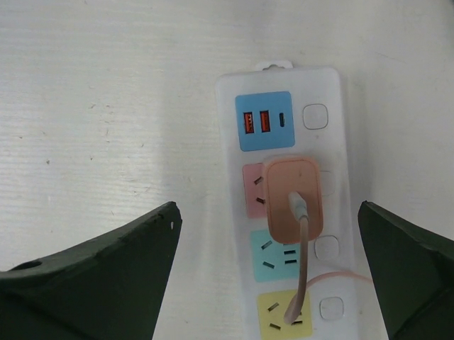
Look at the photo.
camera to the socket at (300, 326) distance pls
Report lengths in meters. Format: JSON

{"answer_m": 0.196}

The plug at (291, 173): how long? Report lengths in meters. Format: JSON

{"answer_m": 0.041}

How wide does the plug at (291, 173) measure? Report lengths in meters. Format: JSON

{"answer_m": 0.026}

